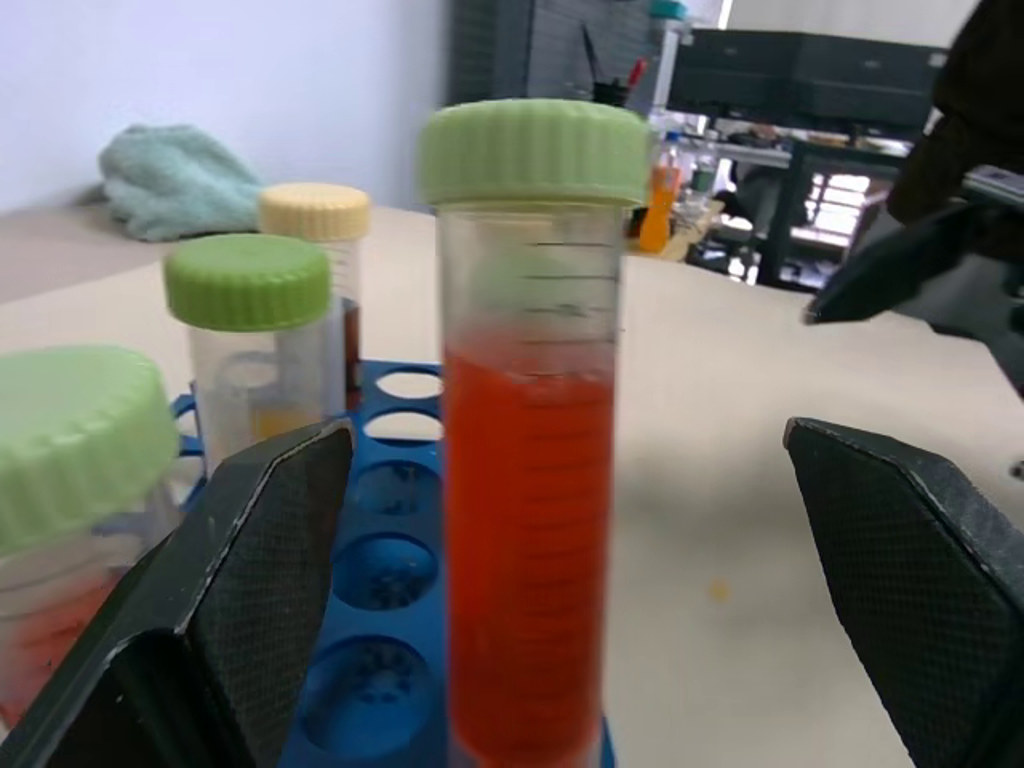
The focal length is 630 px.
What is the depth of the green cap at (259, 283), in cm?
13.1
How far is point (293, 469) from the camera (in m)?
0.078
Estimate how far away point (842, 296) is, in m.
0.215
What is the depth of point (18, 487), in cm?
6.6
